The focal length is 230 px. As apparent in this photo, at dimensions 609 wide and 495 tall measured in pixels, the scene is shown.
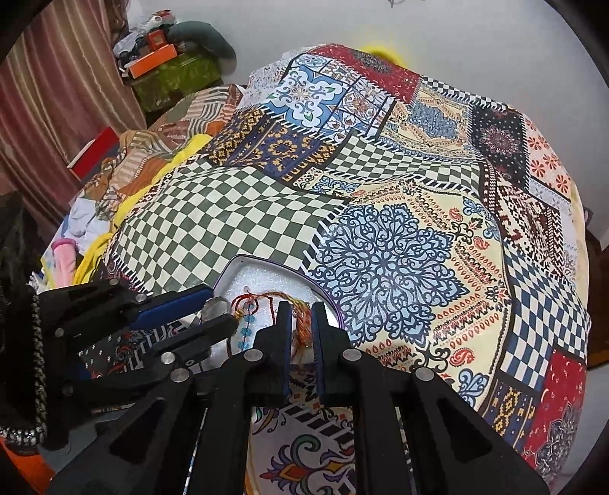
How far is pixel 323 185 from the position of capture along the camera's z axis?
270 millimetres

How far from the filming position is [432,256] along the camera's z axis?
17.2 centimetres

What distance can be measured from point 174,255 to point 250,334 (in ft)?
0.387

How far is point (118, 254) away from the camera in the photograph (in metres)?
0.249

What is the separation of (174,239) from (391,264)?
20.8 centimetres

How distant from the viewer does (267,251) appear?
0.211 m

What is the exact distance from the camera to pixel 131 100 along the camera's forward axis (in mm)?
1057

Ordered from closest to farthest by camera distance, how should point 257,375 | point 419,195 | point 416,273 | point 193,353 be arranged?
point 257,375 < point 193,353 < point 416,273 < point 419,195

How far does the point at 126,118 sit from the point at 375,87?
5.392 ft

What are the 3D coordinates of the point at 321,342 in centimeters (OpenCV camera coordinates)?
(1.0, 3.6, 8.7)

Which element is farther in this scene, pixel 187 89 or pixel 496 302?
pixel 187 89

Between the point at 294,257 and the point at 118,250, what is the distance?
24.3 centimetres

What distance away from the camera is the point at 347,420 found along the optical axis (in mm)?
109

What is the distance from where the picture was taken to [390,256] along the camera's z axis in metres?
0.178

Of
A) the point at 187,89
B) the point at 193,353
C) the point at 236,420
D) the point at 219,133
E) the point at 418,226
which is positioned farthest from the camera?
the point at 187,89

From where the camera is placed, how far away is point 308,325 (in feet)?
0.441

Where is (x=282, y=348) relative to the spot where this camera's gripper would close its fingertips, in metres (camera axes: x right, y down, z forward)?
(-0.006, 0.000, -0.045)

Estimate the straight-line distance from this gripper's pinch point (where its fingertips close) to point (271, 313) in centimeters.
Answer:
3.7

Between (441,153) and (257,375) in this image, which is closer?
(257,375)

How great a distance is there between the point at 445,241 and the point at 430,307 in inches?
2.53

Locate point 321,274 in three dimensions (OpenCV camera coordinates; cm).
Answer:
(2.0, 1.8, 19.0)

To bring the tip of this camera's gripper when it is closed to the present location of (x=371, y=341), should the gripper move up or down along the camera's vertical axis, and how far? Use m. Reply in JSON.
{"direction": "down", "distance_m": 0.027}

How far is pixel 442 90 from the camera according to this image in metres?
0.400

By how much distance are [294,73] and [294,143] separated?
6.34 inches

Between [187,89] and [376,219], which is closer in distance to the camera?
[376,219]

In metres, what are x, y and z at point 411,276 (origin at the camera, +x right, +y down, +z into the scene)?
(0.089, 0.019, 0.167)

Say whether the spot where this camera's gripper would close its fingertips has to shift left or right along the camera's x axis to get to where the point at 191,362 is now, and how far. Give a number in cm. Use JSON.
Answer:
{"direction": "left", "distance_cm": 5.8}
